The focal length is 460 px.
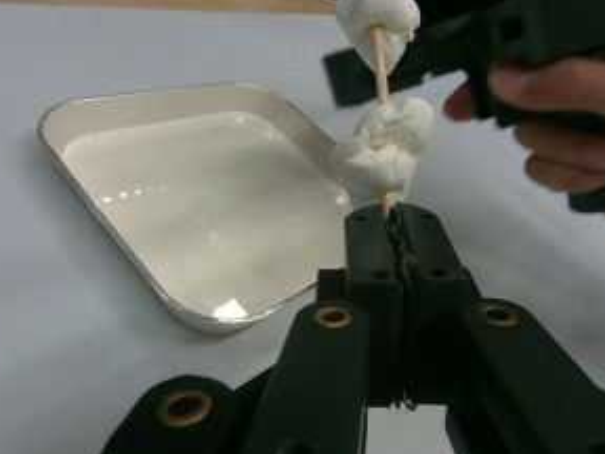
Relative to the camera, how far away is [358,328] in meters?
0.07

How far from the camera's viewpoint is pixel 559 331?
261 millimetres

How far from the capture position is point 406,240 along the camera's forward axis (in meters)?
0.09

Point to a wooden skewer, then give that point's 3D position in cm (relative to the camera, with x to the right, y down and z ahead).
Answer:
[381, 66], at (2.1, -4.2, 11.8)

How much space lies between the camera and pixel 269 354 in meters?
0.19

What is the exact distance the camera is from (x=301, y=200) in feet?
0.88

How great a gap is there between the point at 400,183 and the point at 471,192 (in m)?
0.26

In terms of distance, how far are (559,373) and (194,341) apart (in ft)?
0.50

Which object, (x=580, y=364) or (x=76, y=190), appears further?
(x=580, y=364)

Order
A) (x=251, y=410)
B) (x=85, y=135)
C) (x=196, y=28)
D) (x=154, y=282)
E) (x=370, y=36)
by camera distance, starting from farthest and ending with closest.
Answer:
(x=196, y=28), (x=85, y=135), (x=154, y=282), (x=370, y=36), (x=251, y=410)

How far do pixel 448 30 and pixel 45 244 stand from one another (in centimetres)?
18.5

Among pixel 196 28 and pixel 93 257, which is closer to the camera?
pixel 93 257

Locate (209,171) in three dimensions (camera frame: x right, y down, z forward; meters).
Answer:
(-0.051, -0.031, 0.261)

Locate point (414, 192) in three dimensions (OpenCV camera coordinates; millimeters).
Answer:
(80, -24, 317)

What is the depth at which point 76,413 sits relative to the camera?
0.16 metres

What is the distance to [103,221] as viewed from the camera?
19.2 cm

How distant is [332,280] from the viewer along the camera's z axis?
3.58 inches

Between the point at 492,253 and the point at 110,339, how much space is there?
23.2 centimetres
